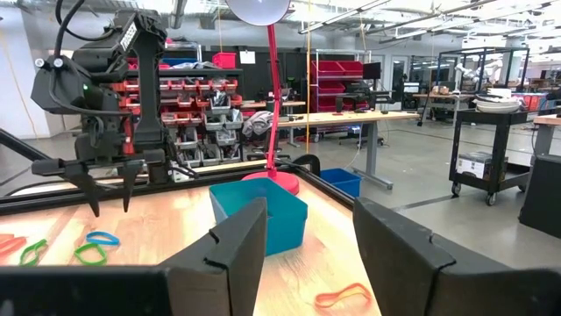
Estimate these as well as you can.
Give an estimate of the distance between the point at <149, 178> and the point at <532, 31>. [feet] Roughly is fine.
Around 22ft, point to point.
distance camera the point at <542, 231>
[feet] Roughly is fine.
The camera is 7ft from the point at <542, 231>.
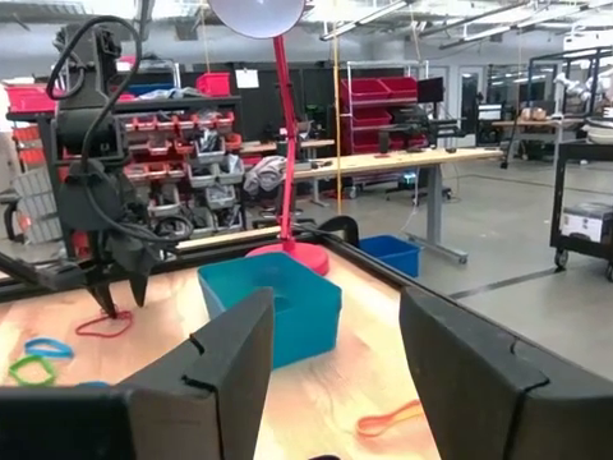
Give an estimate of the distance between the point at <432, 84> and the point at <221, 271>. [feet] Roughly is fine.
Around 13ft, point to point.
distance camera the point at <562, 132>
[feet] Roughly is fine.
The camera is 15ft from the point at <562, 132>.
